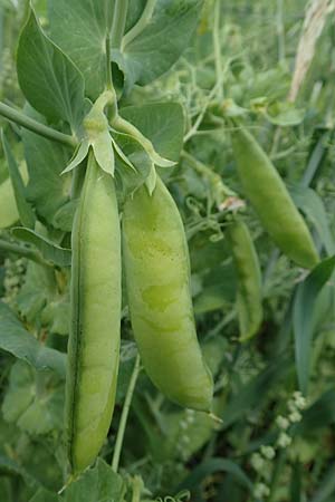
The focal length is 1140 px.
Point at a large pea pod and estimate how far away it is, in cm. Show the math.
Pixel: (93, 318)
Endpoints: (82, 470), (91, 153)
Size in pixels = √((91 - 82)² + (470 - 153)²) = 317 px
True size ≈ 7.4 cm
Depth = focal length · true size / size in pixels = 1140 · 7.4 / 317 = 26.6 cm
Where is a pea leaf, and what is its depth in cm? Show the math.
Pixel: (49, 76)
Endpoints: (25, 25), (75, 129)
Size in pixels = √((75 - 25)² + (129 - 25)²) = 115 px
True size ≈ 3.1 cm
Depth = focal length · true size / size in pixels = 1140 · 3.1 / 115 = 30.7 cm
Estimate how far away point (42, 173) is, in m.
0.337
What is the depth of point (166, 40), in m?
0.336
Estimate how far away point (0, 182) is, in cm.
35.2
